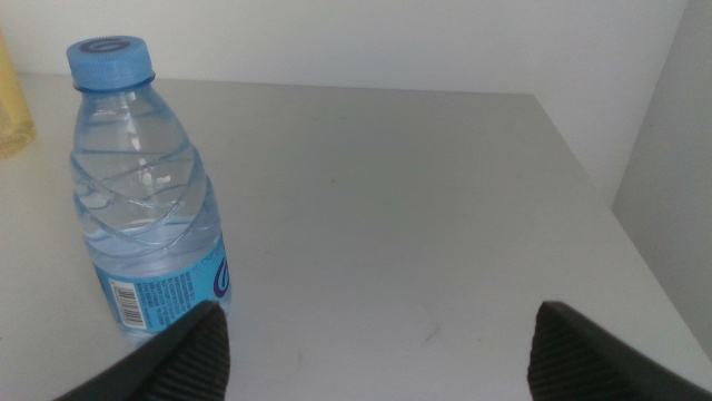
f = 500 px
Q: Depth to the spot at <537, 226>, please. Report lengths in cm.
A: 38.7 cm
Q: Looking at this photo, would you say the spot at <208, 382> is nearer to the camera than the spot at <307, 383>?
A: Yep
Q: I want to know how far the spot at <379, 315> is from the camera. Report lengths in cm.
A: 30.5 cm
